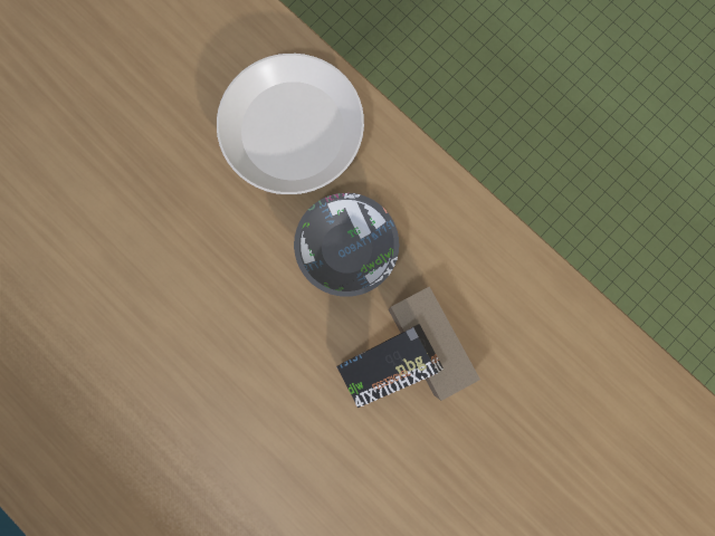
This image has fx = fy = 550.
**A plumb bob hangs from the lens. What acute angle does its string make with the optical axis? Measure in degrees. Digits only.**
7

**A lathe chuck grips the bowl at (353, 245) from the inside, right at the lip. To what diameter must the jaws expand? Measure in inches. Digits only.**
4

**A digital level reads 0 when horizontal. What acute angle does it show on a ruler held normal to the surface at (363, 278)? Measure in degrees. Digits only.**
42

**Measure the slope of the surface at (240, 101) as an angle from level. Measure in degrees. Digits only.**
46

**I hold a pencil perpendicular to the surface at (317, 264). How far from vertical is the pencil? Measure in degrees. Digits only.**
46

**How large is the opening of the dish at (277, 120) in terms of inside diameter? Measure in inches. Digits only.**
6

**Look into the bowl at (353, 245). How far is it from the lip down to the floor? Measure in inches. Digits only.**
1

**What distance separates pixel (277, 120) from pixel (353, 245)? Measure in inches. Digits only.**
6

